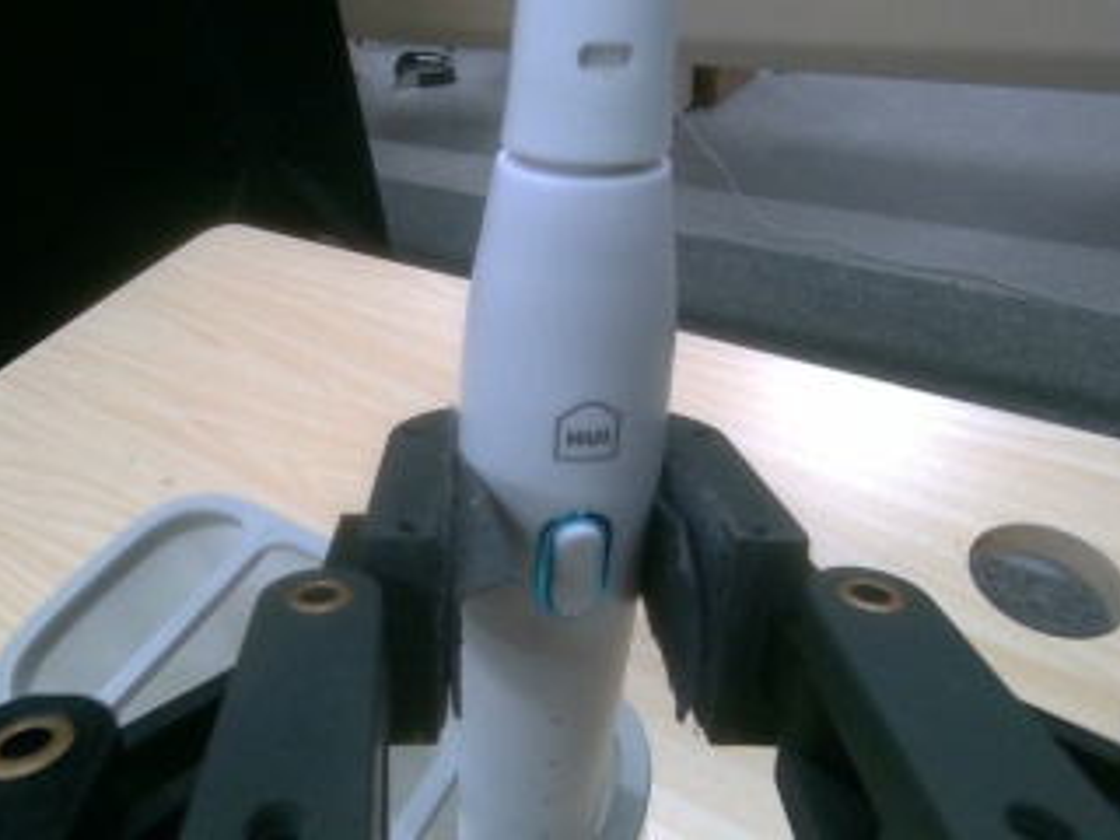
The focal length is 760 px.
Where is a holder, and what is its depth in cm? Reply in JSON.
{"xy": [113, 603], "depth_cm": 20.1}
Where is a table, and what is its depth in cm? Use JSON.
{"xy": [1048, 579], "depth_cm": 29.2}
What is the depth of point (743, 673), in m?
0.076
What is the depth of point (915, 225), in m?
1.525
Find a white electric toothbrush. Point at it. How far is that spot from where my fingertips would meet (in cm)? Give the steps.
Where the fingertips would meet: at (538, 464), depth ≈ 11.2 cm
White electric toothbrush: at (568, 400), depth ≈ 8.3 cm
Forward = object depth − fingertip depth = 8.3 − 11.2 = -2.9 cm
Right of the fingertips ≈ 0.1 cm
Down from the fingertips ≈ -0.9 cm
Straight-line distance = √(forward² + right² + down²) = √((-2.9)² + 0.1² + (-0.9)²) = 3.0 cm
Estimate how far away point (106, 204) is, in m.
1.142
